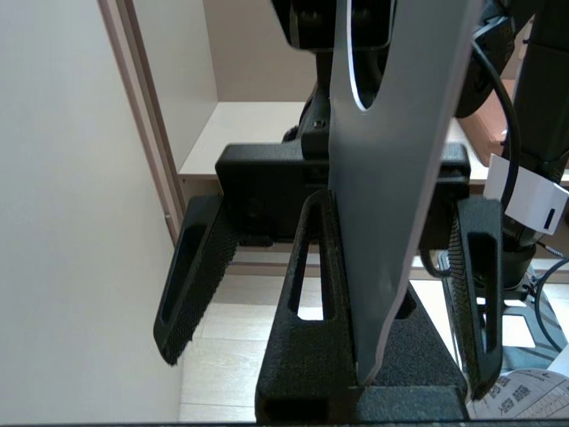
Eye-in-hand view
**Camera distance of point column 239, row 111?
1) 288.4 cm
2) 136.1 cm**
2

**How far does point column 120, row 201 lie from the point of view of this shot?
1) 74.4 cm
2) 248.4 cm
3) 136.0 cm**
1

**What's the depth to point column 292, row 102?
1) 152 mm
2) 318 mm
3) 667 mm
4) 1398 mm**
4

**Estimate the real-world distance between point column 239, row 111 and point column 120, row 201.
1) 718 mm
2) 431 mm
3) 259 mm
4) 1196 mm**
1

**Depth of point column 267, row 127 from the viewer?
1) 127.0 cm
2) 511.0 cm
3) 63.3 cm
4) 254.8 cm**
1

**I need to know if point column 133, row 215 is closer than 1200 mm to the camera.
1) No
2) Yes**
2

